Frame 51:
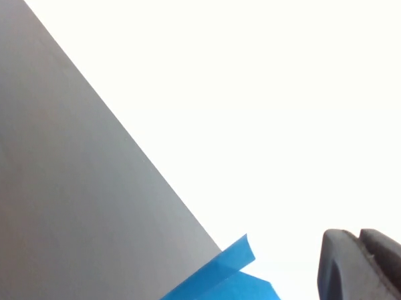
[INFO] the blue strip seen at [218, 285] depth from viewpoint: 271 mm.
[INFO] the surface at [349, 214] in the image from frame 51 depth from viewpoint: 609 mm.
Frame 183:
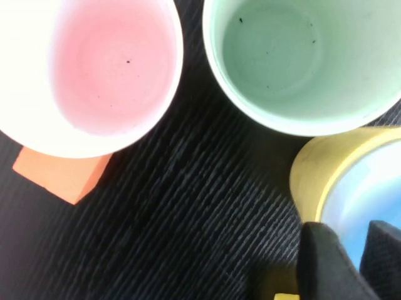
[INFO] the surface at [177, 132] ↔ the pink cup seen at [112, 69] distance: 55 mm.
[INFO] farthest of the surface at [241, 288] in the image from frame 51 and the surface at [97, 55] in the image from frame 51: The surface at [97, 55] in the image from frame 51.
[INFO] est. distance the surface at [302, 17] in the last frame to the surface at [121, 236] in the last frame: 176 mm.
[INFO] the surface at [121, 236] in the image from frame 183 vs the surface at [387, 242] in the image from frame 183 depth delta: 149 mm.
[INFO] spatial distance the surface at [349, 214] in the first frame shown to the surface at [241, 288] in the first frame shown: 392 mm.
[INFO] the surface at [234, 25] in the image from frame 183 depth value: 221 mm.
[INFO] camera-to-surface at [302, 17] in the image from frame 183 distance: 223 mm.
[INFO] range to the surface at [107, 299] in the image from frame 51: 321 mm.
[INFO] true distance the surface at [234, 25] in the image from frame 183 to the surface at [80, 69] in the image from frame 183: 91 mm.
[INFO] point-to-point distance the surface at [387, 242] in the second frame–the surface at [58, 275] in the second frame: 218 mm.
